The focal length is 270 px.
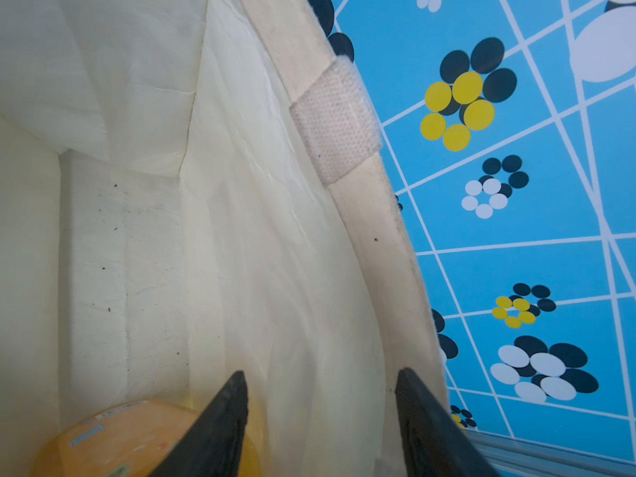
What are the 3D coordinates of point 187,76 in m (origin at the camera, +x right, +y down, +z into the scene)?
(-0.086, -0.099, 0.172)

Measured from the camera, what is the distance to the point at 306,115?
0.359 ft

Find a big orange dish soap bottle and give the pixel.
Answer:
[117, 443]

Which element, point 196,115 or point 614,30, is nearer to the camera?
point 196,115

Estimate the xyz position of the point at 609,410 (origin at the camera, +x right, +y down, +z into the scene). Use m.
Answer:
(0.424, 0.235, 0.394)

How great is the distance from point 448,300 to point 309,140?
0.443 metres

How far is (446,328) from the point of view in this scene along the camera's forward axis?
0.491 meters

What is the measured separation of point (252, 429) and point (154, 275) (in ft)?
0.578

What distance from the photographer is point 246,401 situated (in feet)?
0.311

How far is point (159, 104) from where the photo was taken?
0.651 ft

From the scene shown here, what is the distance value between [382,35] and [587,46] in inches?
8.35

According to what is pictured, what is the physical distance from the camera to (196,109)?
193 millimetres

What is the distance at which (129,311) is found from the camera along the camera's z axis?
0.883ft

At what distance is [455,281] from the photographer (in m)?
0.443

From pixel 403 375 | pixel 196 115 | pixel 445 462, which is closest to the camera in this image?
pixel 445 462

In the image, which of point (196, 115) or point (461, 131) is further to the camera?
point (461, 131)

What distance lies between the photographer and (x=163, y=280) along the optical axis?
293 millimetres

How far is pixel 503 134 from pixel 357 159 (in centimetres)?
31.3
